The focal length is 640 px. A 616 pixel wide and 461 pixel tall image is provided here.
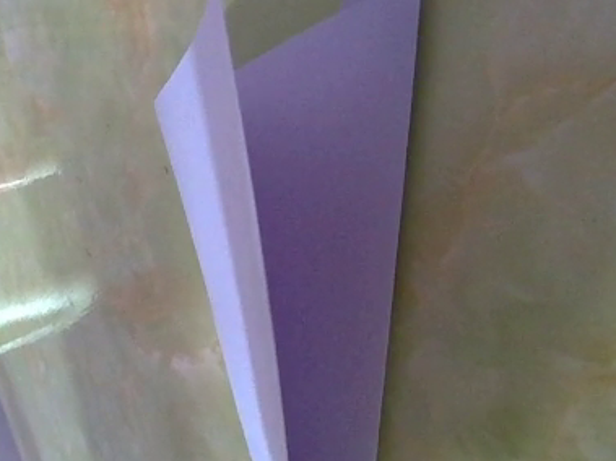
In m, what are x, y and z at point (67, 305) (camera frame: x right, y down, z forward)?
(-0.112, 0.035, 0.289)

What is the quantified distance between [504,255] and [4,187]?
0.999 ft

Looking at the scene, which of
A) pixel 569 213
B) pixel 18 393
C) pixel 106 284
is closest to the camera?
pixel 569 213

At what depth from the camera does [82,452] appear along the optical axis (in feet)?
1.183

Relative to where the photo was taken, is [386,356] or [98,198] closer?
[386,356]

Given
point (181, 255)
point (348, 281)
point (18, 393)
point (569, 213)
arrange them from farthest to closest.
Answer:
point (18, 393) > point (181, 255) > point (348, 281) > point (569, 213)

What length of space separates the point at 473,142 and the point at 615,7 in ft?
0.079

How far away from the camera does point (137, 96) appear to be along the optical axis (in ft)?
0.553

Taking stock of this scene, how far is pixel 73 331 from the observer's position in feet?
0.965

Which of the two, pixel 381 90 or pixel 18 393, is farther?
pixel 18 393

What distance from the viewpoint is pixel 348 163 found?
9.3cm

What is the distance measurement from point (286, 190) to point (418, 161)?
2.0 cm

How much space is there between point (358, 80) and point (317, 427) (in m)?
0.058

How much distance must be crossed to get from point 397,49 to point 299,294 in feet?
0.131

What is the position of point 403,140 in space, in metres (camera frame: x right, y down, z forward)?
(0.013, -0.013, 0.091)

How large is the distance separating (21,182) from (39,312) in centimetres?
8.5

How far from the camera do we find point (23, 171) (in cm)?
28.7

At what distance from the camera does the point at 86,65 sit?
0.190 m

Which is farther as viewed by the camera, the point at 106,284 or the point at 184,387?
the point at 106,284

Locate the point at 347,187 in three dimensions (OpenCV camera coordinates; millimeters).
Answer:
(6, -6, 95)

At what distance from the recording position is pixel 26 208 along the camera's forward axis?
0.988 feet

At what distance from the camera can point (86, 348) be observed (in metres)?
0.283

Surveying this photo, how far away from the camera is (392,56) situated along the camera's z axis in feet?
0.292
